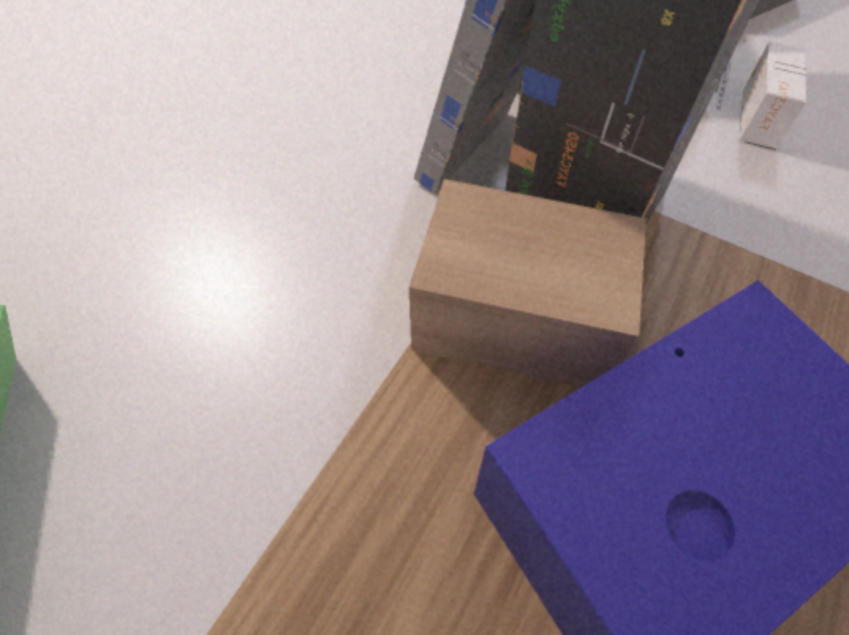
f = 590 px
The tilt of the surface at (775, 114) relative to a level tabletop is 90 deg.
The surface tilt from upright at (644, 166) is 0 deg.
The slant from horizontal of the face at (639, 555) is 0 deg.
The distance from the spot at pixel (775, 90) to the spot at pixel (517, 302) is 9 inches.
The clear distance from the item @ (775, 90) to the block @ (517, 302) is 6 inches.
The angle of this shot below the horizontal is 58 deg.
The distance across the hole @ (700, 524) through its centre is 1 inch.
